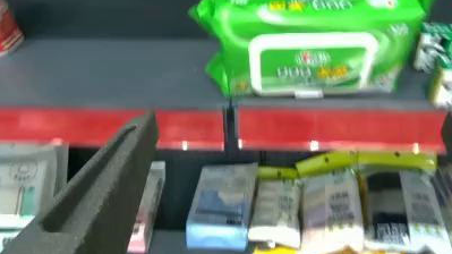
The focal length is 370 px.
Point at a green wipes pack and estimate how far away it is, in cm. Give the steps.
Position in the image: (317, 39)
Endpoints: (220, 44), (417, 33)
Size in the image = sqrt((417 - 220)^2 + (44 - 33)^2) = 197 px
Physical size: about 18.0 cm
Distance = focal length * physical size / size in the image = 370 * 18.0 / 197 = 33.8 cm
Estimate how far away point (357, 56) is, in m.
0.343
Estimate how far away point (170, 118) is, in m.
0.400
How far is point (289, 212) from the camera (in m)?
0.757
